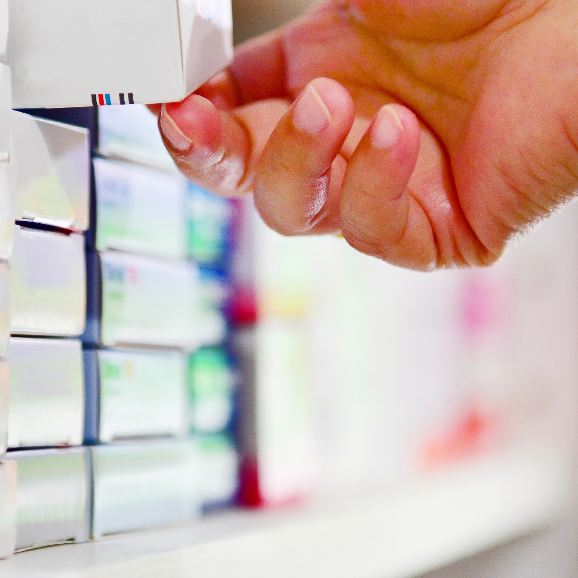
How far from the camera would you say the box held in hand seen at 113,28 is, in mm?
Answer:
It's about 404 mm away.
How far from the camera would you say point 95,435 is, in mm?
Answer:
It's about 449 mm away.
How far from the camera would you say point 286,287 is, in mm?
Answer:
It's about 575 mm away.
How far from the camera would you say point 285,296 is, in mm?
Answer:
It's about 573 mm away.
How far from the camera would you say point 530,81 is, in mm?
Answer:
It's about 465 mm away.
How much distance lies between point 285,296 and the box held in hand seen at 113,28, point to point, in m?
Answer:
Just about 0.193 m.
